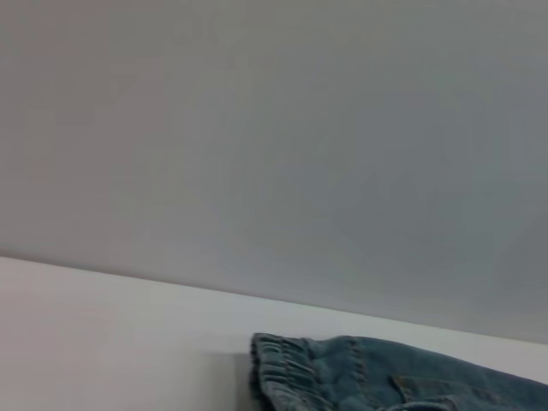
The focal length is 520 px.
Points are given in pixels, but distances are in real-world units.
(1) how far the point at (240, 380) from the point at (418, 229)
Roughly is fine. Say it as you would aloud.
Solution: twenty centimetres
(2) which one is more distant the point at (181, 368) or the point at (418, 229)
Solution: the point at (418, 229)
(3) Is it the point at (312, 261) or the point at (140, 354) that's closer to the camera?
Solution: the point at (140, 354)
